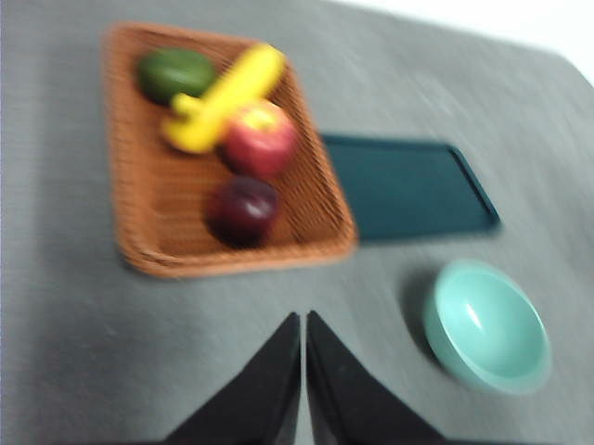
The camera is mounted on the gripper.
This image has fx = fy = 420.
1. the plum at x=242, y=209 or the banana at x=222, y=97 closer to fingers
The plum, it's closer.
2. the red apple at x=261, y=138 or the green fruit at x=174, y=73 closer to fingers
The red apple, it's closer.
